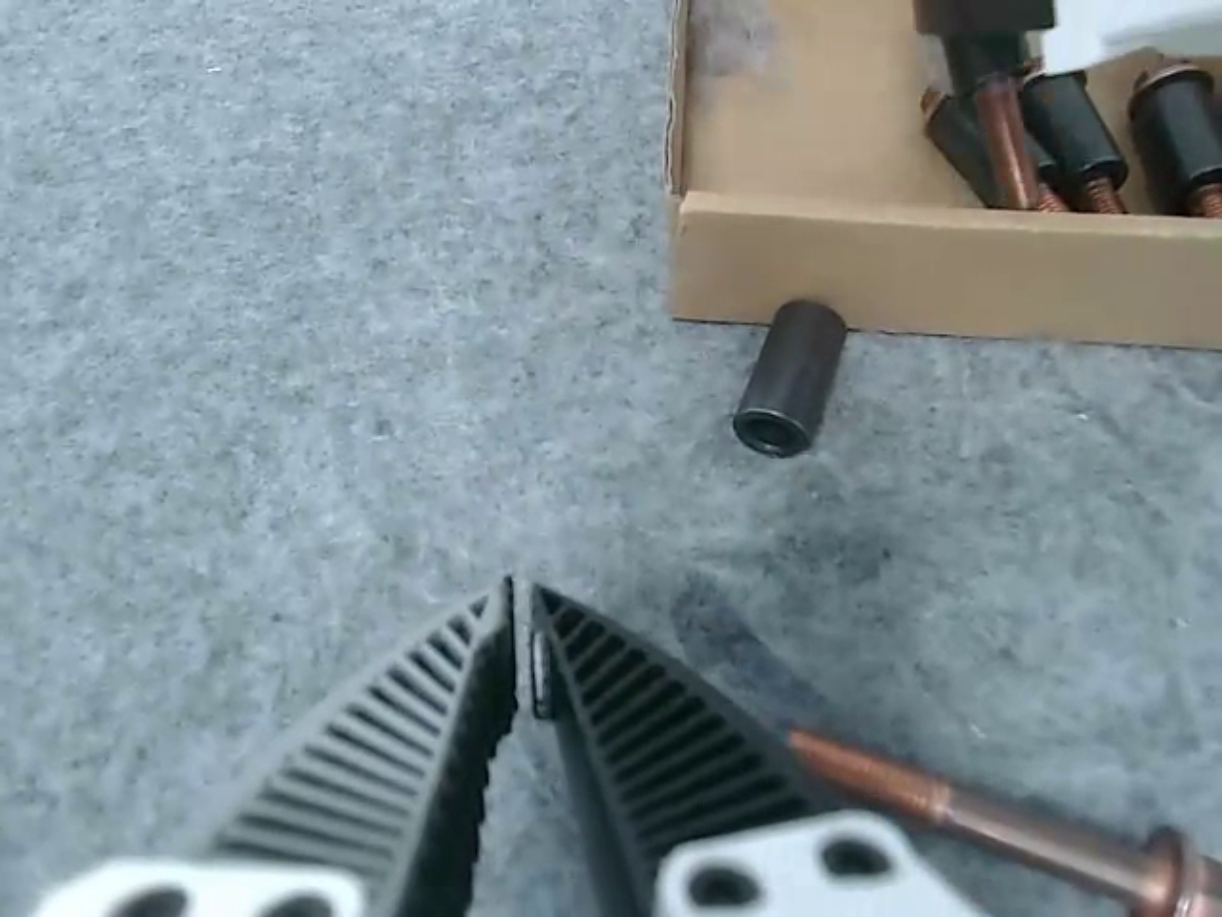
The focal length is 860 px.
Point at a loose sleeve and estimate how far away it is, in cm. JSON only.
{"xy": [791, 377], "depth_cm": 19.0}
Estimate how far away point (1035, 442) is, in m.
0.20
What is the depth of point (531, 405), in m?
0.20
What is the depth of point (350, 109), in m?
0.24
